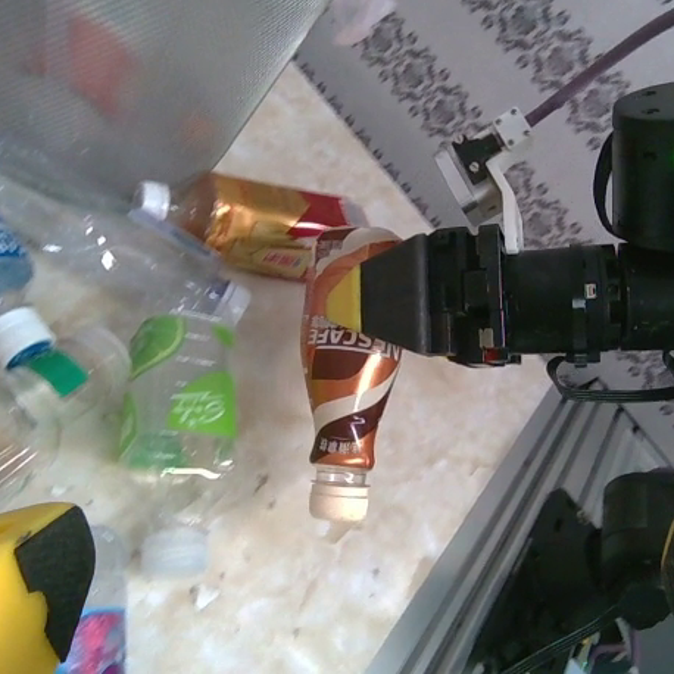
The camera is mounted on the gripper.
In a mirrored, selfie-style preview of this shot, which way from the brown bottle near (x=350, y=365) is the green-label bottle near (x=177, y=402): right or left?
right

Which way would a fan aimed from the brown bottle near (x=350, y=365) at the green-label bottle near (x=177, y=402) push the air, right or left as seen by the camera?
left

